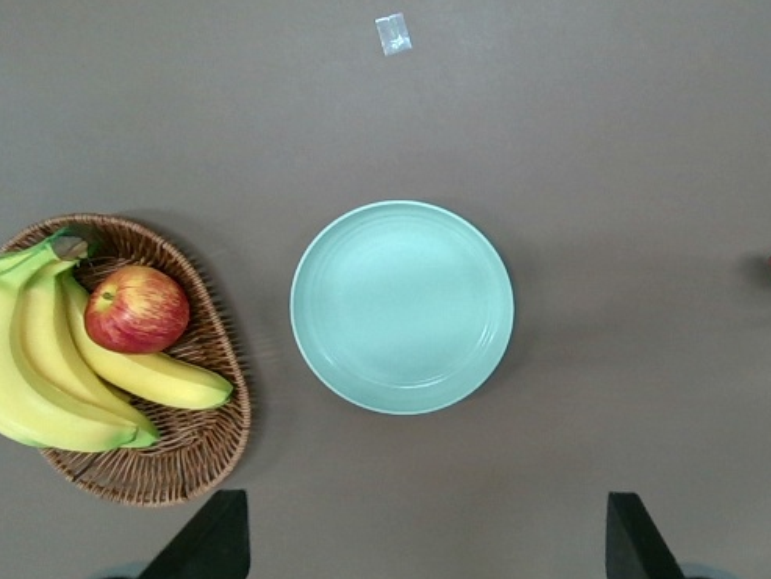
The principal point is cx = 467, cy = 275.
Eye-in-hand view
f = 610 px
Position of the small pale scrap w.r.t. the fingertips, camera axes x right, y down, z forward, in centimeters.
(-5.3, -27.0, 34.2)

